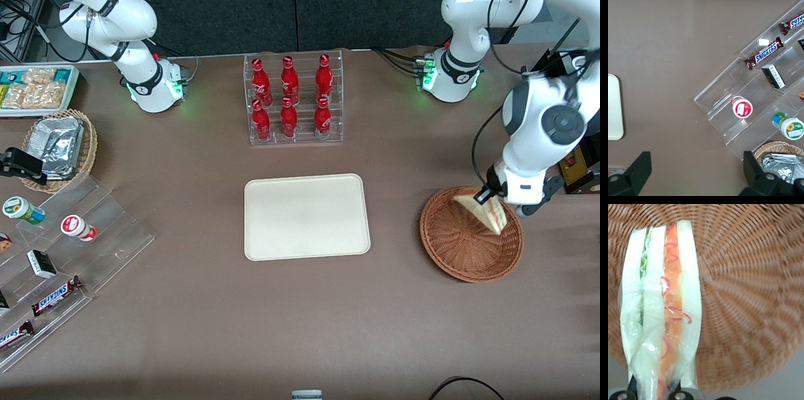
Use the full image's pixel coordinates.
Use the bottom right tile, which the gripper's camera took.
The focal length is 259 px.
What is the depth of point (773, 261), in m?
0.320
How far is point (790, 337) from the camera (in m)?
0.298
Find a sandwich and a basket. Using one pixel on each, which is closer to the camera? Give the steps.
Sandwich: pixel (662, 310), depth ≈ 15.3 cm
Basket: pixel (763, 263), depth ≈ 32.0 cm
Depths: 15.3 < 32.0
Closer: sandwich
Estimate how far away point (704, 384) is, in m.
0.313
